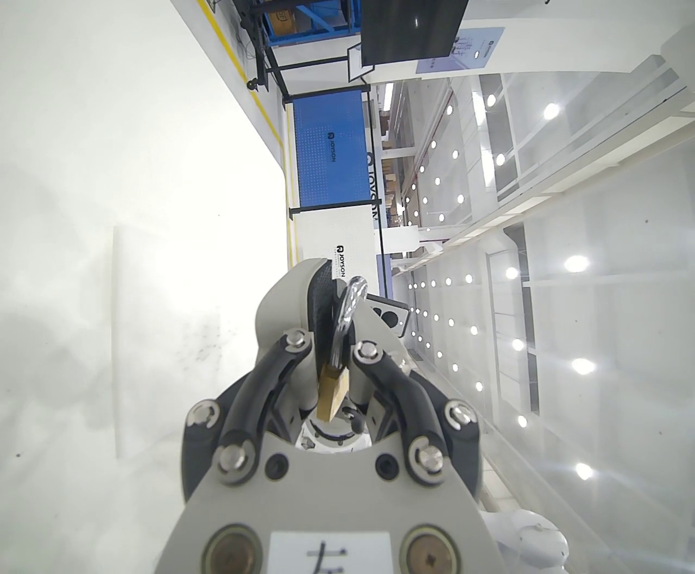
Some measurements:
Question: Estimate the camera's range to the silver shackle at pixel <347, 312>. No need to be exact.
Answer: 0.1 meters

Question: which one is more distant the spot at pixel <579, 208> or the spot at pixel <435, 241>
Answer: the spot at pixel <435, 241>

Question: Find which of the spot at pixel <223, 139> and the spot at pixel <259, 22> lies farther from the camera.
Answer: the spot at pixel <259, 22>

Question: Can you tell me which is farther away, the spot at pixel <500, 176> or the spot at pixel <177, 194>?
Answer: the spot at pixel <500, 176>

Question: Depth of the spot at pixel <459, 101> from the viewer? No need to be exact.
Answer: 4.9 meters

